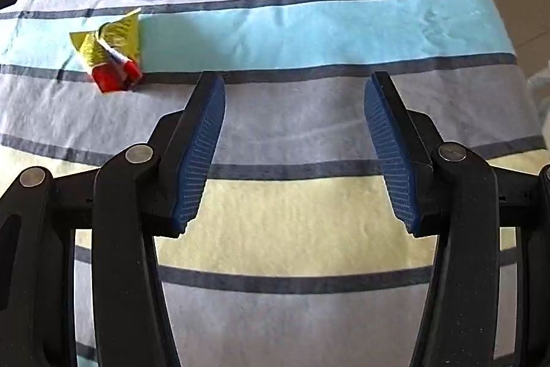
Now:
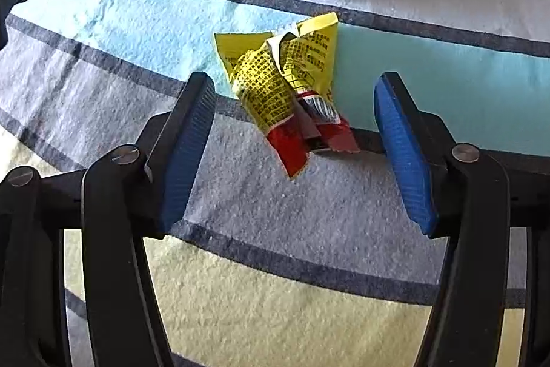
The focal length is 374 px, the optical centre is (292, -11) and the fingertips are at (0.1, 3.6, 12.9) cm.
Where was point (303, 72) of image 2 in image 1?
[115, 42]
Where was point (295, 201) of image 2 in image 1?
[121, 121]
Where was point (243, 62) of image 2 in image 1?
[83, 45]
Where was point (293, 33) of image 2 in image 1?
[110, 22]
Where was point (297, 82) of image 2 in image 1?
[112, 48]
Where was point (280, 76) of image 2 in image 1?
[101, 48]
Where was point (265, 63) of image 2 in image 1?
[93, 42]
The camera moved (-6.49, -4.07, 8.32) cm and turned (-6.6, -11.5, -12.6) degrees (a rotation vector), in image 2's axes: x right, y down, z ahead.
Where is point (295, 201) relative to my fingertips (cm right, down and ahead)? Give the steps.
Match in image 1: (121, 121)
Lens distortion: significant, but it mostly cancels in the depth
With the camera's turn undone = (121, 121) rotated by (6.6, 11.5, 12.6) degrees = (191, 39)
Parallax in y = 39 - 201 = -162 px
Pixels from centre = 39 - (-11) = 50 px
Depth = (focal length * move down - pixels from centre * move ahead) / parallax = (374 * (-4.07) - 50 * 8.32) / (-162) = (-1522.18 - 416) / (-162) = -1938.18 / (-162) = 12.0 cm
Right of the camera ~ 0.1 cm
Down from the camera ~ 7.7 cm
Offset = (right, down, depth) - fingertips = (0.1, 7.7, 12.0) - (0.1, 3.6, 12.9) = (0.0, 4.1, -0.9) cm
Would closing now pinch that exact spot? no
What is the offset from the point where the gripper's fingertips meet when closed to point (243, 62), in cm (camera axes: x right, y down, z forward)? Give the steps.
Match in image 1: (83, 45)
Lens distortion: significant, but it mostly cancels in the depth
With the camera's turn undone = (83, 45) rotated by (6.6, 11.5, 12.6) degrees = (171, -36)
Parallax in y = -36 - 62 = -98 px
Pixels from centre = -36 - (-11) = -25 px
Depth = (focal length * move down - pixels from centre * move ahead) / parallax = (374 * (-4.07) - (-25) * 8.32) / (-98) = (-1522.18 - (-208)) / (-98) = -1314.18 / (-98) = 13.4 cm
Right of the camera = (x - centre x) * depth / focal length = (243 - 292) * 13.4 / 374 = -1.8 cm
Down from the camera = (y - centre y) * depth / focal length = (62 - (-11)) * 13.4 / 374 = 2.6 cm
Offset = (right, down, depth) - fingertips = (-1.8, 2.6, 13.4) - (0.1, 3.6, 12.9) = (-1.9, -1.0, 0.5) cm
Would closing now pinch that exact spot? maybe
